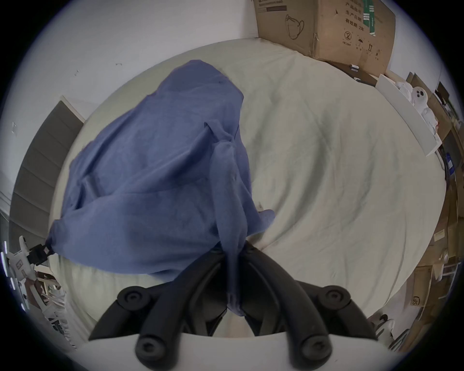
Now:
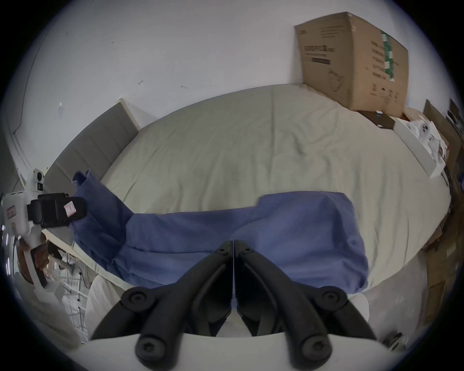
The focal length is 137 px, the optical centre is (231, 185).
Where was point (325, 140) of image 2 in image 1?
[265, 91]
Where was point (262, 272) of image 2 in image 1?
on the gripper
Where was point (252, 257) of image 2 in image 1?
on the gripper
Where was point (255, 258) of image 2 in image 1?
on the gripper
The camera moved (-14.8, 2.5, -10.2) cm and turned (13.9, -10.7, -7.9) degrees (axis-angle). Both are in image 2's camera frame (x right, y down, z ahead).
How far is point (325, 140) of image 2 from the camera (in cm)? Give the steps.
Same point in image 1: (265, 91)
Lens distortion: too large to triangulate
Depth by eye ≈ 31.3 cm
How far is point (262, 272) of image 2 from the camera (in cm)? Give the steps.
Same point in image 1: it moves with the camera, so can't triangulate
Depth by eye ≈ 6.3 cm
